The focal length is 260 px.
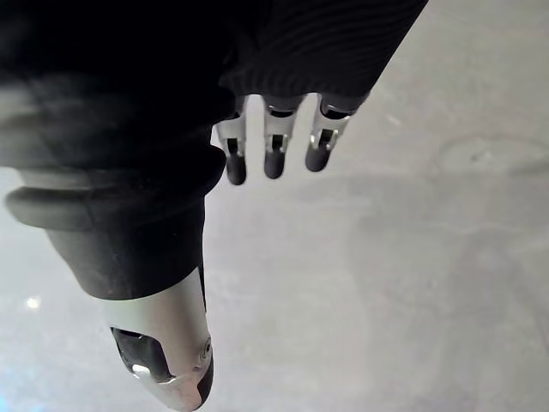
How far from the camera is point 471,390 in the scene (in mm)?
285

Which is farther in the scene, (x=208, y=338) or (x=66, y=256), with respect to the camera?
(x=208, y=338)

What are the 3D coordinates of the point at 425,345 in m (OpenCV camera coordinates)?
(0.176, 0.145, 0.286)

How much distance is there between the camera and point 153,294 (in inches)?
2.78

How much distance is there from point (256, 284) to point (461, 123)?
1.121 feet

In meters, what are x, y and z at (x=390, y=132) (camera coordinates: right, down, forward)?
(0.155, -0.103, 0.326)

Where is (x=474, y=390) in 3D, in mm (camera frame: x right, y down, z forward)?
(233, 197, 286)

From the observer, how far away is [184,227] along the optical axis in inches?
2.68

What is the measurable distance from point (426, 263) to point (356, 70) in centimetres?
29.2

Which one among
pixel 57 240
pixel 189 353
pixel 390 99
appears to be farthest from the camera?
pixel 390 99

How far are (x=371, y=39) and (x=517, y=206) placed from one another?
40.4cm

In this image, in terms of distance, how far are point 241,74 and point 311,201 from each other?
0.233 m

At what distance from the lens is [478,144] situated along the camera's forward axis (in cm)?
34.4

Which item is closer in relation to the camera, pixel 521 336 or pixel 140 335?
pixel 140 335

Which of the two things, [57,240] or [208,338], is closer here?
[57,240]

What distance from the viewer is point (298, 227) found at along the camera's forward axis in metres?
0.286

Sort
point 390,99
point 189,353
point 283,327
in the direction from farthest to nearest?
point 390,99, point 283,327, point 189,353

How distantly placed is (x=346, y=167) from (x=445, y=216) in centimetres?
13.7

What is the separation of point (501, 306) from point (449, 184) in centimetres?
15.9

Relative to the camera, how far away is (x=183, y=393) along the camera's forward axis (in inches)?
3.77

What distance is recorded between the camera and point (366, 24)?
6.5 centimetres

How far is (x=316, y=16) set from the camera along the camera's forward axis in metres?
0.060

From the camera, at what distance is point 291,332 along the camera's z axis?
266 mm
